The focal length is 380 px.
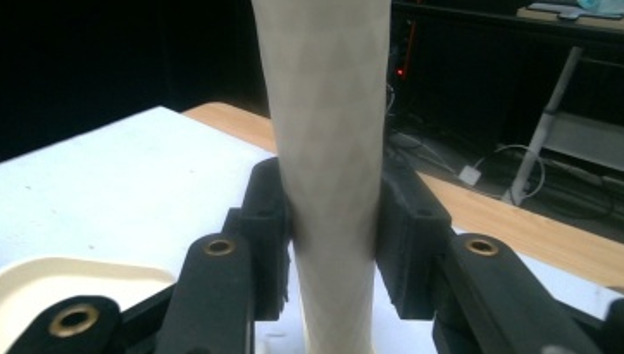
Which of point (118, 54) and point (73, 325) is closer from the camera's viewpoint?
point (73, 325)

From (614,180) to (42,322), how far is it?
2054 mm

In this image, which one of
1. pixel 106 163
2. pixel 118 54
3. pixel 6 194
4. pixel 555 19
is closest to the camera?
pixel 6 194

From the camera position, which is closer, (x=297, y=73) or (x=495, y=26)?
(x=297, y=73)

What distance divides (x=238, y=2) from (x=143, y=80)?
444 millimetres

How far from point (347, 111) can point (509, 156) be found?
1.699 metres

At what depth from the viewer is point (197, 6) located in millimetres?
1215

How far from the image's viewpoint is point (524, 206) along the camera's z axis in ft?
4.995

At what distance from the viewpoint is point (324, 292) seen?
0.327 feet

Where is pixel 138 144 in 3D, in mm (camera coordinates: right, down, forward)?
(-200, -38, 424)

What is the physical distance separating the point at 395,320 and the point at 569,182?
1.804 metres

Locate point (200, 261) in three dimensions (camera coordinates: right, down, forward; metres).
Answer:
(-0.020, 0.015, 0.066)

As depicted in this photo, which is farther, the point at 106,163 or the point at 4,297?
the point at 106,163

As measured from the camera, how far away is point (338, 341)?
4.69 inches

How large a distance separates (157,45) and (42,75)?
1.154ft

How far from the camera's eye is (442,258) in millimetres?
77

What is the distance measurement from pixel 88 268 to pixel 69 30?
3.013 feet

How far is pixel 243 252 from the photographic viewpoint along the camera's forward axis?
0.227 ft

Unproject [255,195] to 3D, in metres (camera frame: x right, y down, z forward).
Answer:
(-0.013, 0.004, 0.085)

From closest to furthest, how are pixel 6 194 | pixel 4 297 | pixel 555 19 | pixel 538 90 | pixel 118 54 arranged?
1. pixel 4 297
2. pixel 6 194
3. pixel 555 19
4. pixel 118 54
5. pixel 538 90

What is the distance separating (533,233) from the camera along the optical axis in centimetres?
35.2

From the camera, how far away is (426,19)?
954 mm

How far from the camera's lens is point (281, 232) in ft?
0.257
